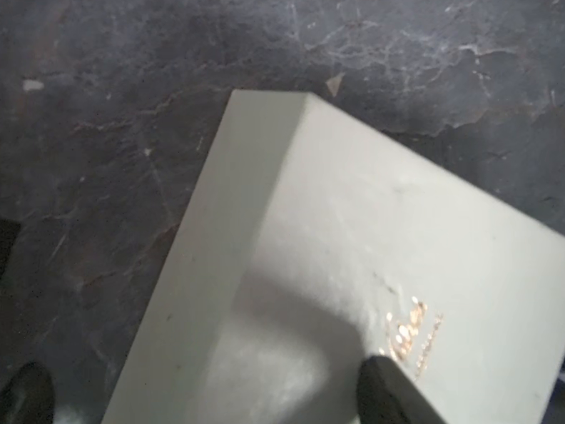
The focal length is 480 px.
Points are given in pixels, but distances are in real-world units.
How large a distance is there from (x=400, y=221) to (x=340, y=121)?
2.2 cm

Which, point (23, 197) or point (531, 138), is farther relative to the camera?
point (531, 138)

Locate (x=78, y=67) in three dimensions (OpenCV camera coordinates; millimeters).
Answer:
(-45, -30, 96)

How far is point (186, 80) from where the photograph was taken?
10.9cm

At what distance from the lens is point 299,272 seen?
0.088m

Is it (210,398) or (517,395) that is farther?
(517,395)

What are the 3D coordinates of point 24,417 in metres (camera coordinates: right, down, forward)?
(-0.043, 0.031, 0.079)

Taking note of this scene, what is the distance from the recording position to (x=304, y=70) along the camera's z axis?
0.407 ft

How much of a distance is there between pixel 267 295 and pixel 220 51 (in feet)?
0.187

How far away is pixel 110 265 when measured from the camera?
0.361 feet

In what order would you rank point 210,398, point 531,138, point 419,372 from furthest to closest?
point 531,138 > point 419,372 > point 210,398

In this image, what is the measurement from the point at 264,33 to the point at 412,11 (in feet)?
0.155

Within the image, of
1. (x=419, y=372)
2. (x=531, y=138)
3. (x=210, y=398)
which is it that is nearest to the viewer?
(x=210, y=398)

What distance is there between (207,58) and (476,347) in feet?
0.271

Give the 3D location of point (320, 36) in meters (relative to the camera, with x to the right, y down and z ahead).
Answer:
(0.010, -0.044, 0.124)

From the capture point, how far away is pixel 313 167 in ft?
0.282

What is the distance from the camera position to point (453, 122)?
15.3 cm

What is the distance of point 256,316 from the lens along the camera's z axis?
8.6 cm

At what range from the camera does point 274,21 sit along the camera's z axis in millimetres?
117

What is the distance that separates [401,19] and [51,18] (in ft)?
0.310

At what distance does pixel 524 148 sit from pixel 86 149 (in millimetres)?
138

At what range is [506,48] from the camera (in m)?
0.157
